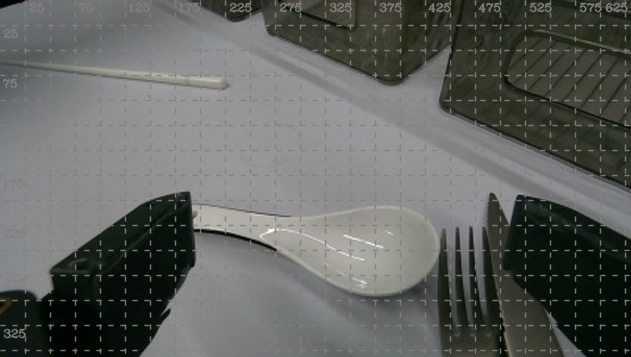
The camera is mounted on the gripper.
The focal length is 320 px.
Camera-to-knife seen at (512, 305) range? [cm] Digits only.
12.4

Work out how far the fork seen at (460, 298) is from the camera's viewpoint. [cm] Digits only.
13.0

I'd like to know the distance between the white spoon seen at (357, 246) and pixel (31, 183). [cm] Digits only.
21.2

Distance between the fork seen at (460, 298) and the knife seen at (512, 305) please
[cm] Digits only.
1.9

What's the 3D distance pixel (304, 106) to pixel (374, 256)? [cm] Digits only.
12.3

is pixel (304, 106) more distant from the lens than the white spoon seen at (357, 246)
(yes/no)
yes

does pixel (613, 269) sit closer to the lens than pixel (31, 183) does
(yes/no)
yes

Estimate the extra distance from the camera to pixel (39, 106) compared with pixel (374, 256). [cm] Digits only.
12.1

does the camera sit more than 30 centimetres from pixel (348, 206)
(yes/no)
no

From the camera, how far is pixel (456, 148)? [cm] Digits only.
18.5

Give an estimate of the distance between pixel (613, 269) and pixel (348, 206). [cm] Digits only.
11.5

